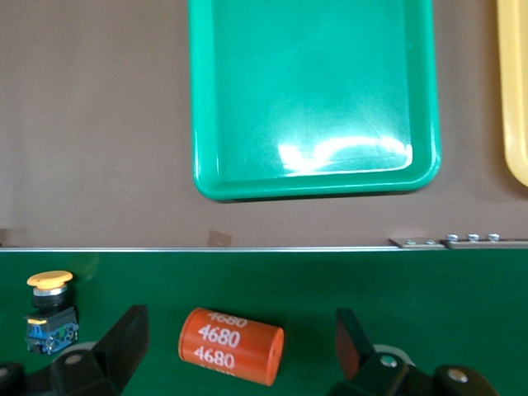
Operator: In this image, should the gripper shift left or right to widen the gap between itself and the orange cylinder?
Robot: right
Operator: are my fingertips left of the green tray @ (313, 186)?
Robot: yes
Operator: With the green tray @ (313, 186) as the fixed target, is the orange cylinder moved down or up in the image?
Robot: up
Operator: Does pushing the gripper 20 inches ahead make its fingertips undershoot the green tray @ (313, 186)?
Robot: no
